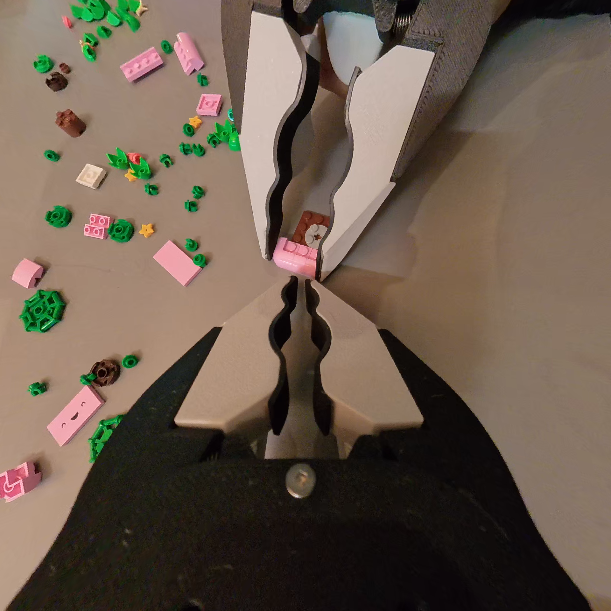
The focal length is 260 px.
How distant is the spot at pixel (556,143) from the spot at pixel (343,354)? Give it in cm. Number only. 19.7
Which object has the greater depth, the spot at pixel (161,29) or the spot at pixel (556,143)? spot at pixel (161,29)
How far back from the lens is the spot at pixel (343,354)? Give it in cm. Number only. 8.5
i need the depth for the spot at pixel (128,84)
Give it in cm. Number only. 21.4
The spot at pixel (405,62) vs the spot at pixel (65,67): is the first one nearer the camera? Yes.
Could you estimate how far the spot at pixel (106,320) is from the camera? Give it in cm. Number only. 16.7
